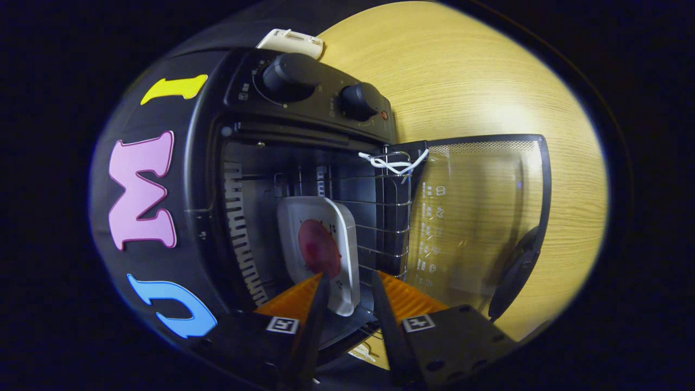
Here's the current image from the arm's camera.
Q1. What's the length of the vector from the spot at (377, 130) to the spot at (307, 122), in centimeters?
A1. Approximately 6.5 centimeters.

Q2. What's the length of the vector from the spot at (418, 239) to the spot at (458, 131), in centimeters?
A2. Approximately 13.3 centimeters.

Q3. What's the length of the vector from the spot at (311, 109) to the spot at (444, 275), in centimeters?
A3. Approximately 19.4 centimeters.

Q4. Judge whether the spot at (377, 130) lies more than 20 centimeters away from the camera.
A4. No.

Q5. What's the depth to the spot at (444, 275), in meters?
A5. Approximately 0.139 meters.

